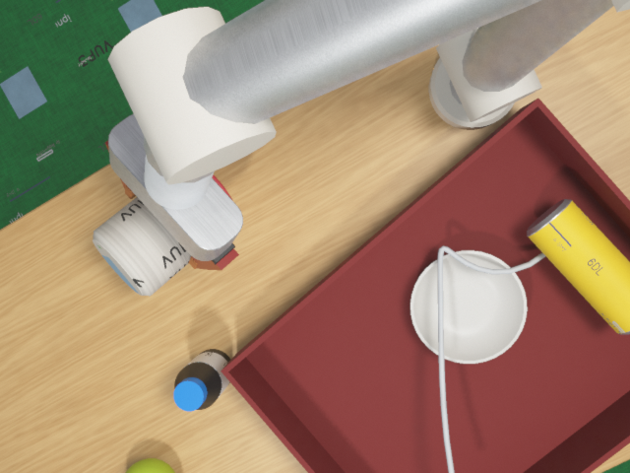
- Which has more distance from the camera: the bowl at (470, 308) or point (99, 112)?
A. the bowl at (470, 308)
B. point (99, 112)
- B
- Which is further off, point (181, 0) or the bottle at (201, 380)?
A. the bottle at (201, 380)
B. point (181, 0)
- B
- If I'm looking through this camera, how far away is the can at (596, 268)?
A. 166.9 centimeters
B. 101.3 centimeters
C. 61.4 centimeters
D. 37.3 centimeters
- C
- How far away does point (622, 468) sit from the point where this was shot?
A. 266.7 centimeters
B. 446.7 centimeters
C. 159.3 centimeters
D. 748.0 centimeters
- C
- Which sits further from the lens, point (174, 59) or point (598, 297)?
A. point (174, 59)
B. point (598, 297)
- B
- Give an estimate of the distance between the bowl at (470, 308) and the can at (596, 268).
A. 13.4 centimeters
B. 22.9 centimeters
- A
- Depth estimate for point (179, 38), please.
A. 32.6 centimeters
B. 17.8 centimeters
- A
